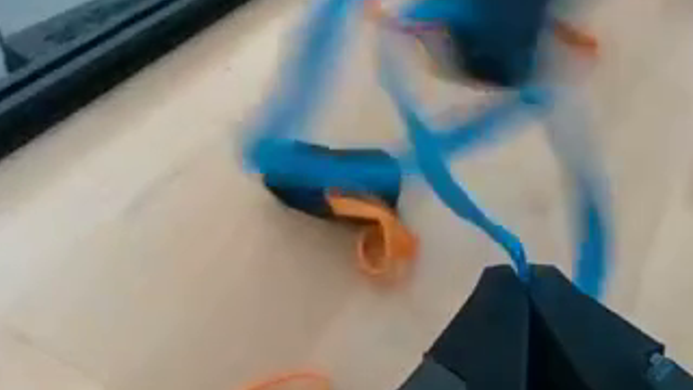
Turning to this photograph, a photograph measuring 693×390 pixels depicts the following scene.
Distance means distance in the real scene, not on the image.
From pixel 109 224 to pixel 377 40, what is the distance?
17.2 cm

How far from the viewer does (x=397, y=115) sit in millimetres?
335

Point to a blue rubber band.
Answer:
(410,118)

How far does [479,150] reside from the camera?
319mm

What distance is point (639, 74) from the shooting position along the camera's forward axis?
1.198 ft

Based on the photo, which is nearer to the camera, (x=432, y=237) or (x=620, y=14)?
(x=432, y=237)

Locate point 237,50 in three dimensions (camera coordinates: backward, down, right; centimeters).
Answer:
(-37.0, -7.4, -5.4)

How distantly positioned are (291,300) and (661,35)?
281mm

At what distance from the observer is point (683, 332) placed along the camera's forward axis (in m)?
0.245

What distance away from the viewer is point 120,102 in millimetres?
339

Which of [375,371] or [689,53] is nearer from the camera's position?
[375,371]

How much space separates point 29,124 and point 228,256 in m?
0.114

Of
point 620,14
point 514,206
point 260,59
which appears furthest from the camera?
point 620,14

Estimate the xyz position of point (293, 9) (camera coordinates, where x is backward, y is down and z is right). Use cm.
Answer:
(-40.3, -10.4, -2.8)

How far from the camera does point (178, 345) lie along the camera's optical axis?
245mm

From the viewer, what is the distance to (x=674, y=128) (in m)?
0.331

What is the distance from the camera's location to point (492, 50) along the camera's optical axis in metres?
0.095

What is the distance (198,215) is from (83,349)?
0.220 ft
